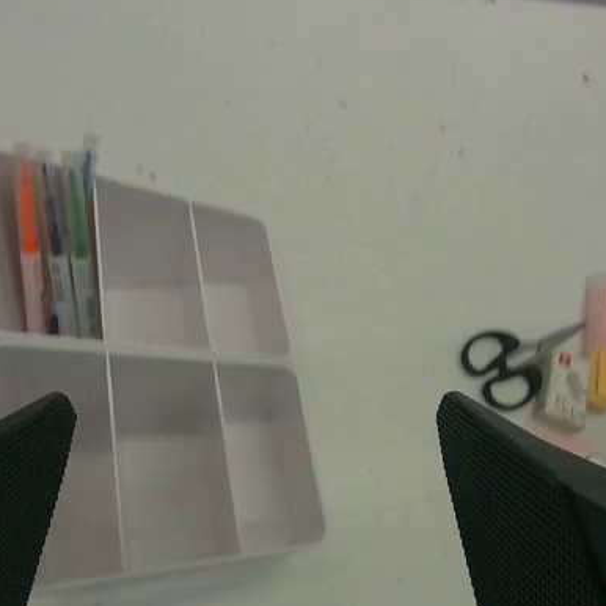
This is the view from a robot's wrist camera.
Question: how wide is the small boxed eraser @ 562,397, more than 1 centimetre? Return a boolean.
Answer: true

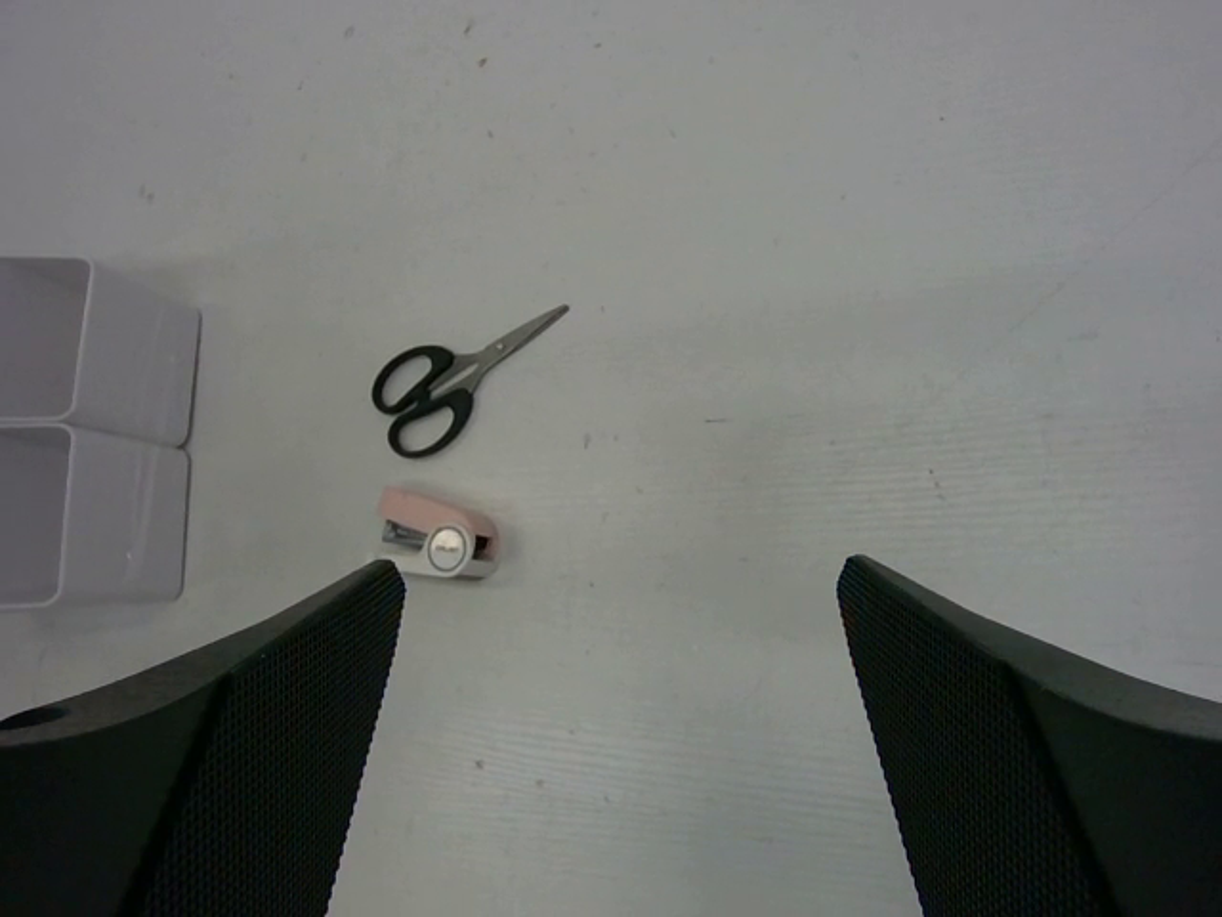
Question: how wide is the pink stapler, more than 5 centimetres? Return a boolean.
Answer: false

